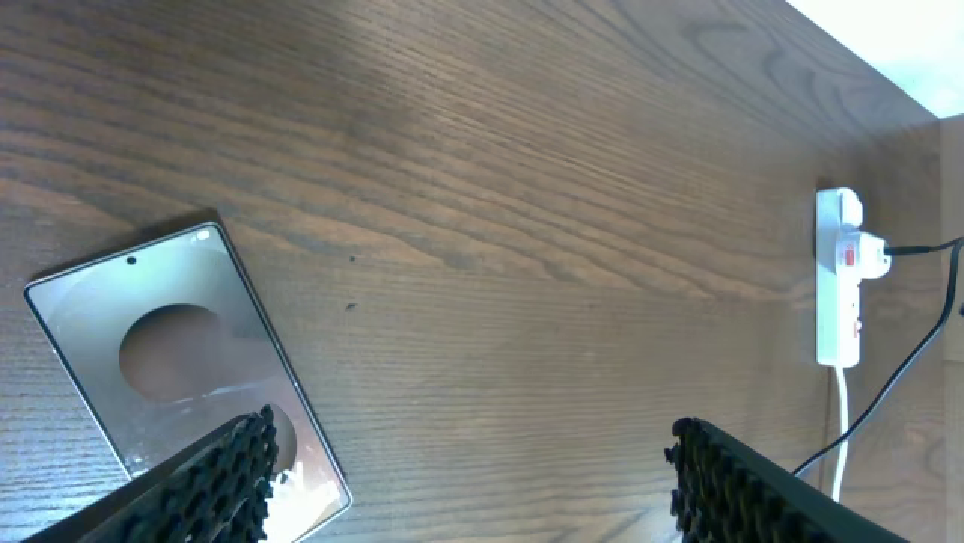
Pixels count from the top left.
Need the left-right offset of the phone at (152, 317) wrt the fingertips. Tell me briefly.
15 centimetres left to line up with the phone at (152, 317).
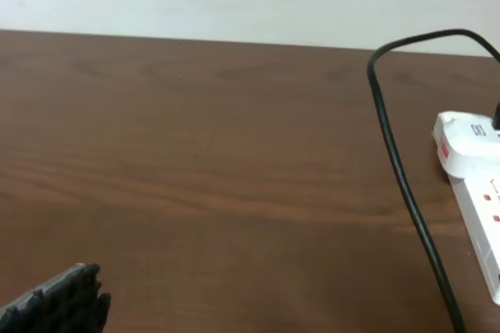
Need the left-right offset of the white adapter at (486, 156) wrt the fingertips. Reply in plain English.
15 centimetres right to line up with the white adapter at (486, 156).
